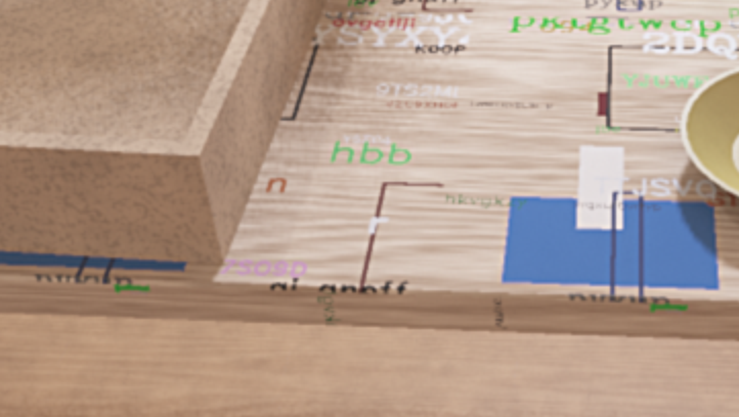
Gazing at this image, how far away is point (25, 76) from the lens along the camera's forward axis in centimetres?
86.5

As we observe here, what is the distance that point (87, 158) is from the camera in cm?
68.7

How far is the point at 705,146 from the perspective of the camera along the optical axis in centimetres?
73.5

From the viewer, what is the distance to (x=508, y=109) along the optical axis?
80.1 cm

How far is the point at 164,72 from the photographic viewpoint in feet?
2.809

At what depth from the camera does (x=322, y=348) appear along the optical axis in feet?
5.617
